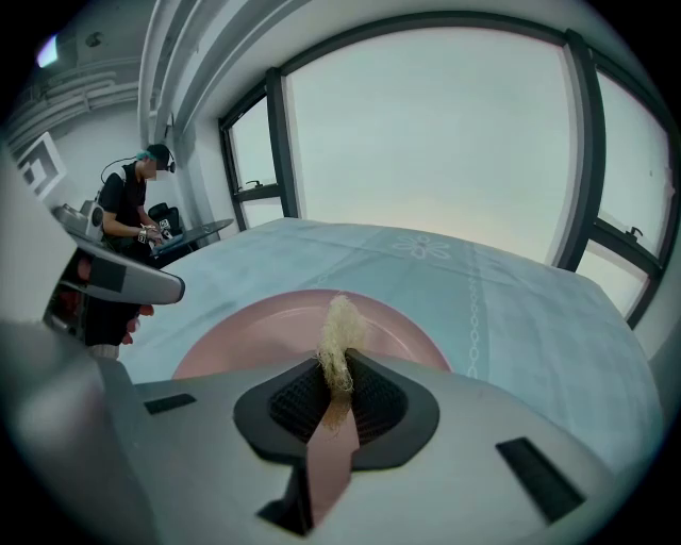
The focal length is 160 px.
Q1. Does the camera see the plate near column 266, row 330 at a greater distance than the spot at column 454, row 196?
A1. No

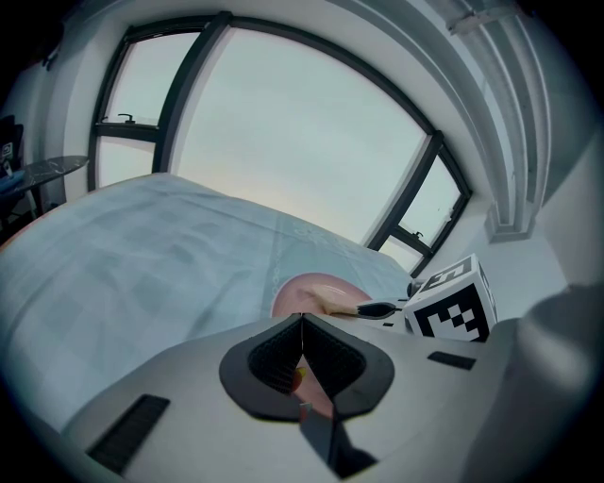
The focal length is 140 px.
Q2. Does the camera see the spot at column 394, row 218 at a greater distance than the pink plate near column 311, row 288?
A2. Yes

